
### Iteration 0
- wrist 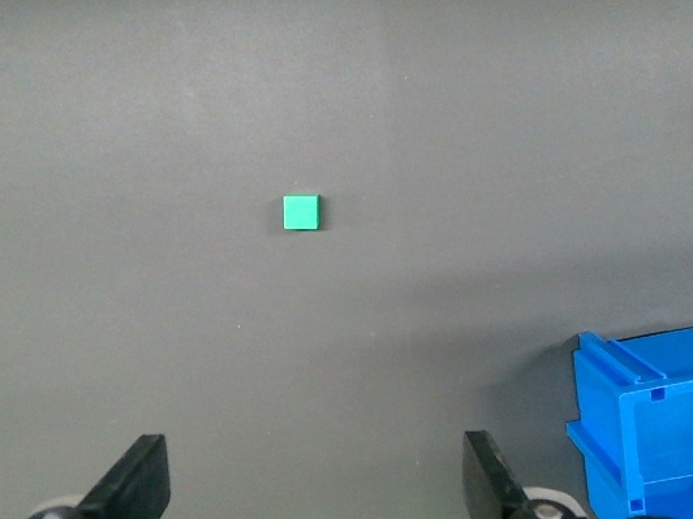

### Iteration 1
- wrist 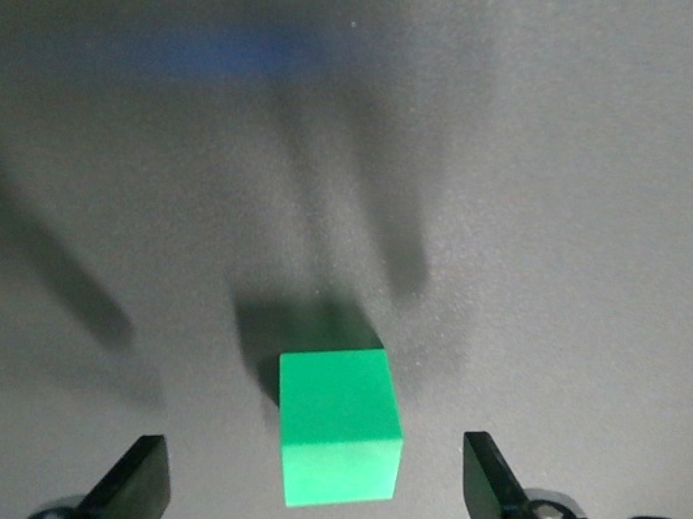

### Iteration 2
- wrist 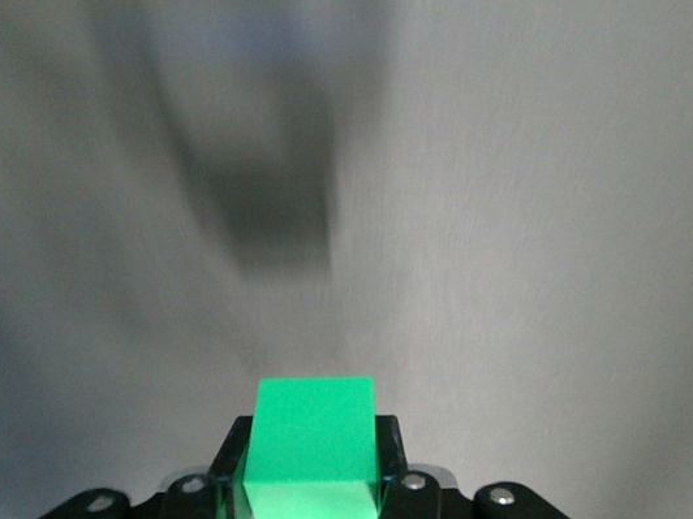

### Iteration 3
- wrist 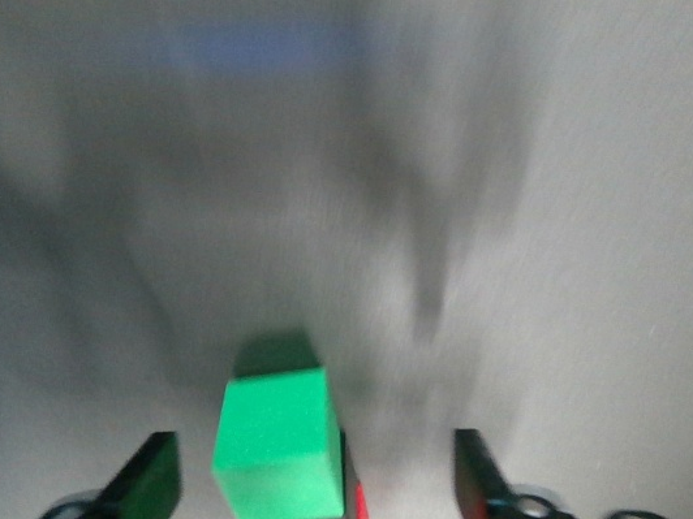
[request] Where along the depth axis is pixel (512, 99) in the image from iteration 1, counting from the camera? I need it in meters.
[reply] 0.116
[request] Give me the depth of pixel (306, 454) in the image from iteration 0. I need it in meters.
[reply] 0.637
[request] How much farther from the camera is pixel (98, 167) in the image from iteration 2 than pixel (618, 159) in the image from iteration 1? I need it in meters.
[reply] 0.043
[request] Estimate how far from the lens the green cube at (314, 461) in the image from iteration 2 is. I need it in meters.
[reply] 0.127
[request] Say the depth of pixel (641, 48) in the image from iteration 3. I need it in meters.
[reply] 0.118
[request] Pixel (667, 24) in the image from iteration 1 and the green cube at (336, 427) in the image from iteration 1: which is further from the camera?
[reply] green cube at (336, 427) in the image from iteration 1
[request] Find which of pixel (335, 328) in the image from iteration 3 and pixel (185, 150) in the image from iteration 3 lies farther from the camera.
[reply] pixel (335, 328) in the image from iteration 3
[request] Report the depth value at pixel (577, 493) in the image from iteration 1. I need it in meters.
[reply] 0.247
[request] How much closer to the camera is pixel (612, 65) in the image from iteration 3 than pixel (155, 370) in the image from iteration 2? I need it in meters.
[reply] 0.109
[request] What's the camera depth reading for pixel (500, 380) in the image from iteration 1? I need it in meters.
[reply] 0.182
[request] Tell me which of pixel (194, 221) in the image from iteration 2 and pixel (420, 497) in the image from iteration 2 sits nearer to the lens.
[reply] pixel (420, 497) in the image from iteration 2
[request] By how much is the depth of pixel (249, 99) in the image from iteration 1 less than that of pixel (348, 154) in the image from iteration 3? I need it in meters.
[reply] 0.021
